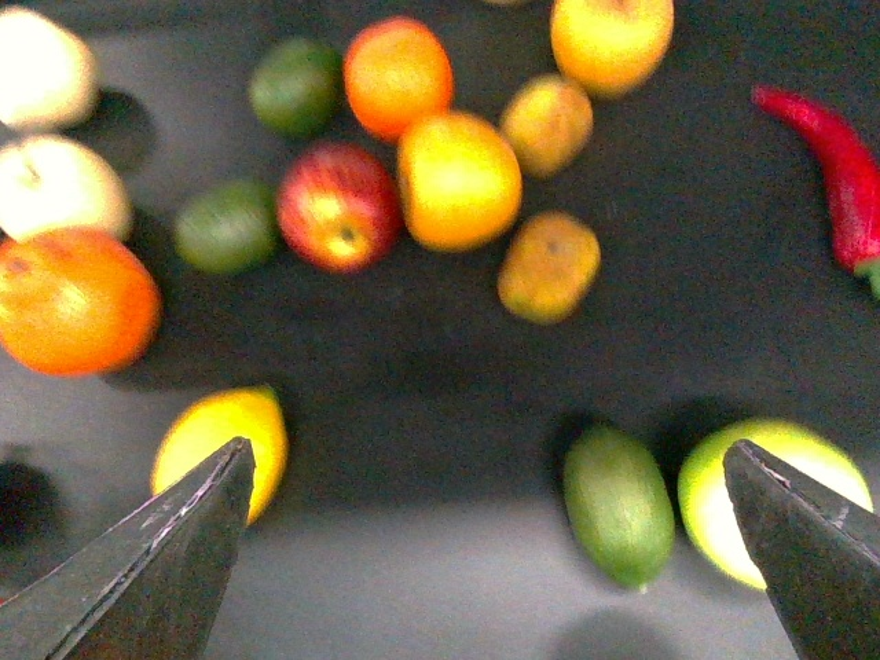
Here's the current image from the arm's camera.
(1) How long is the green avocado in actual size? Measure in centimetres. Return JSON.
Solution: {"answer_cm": 7.8}
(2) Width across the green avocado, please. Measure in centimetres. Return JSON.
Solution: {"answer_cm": 4.8}
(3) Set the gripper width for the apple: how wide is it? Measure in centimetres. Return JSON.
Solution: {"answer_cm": 7.0}
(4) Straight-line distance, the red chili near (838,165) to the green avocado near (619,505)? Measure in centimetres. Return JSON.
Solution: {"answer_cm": 25.9}
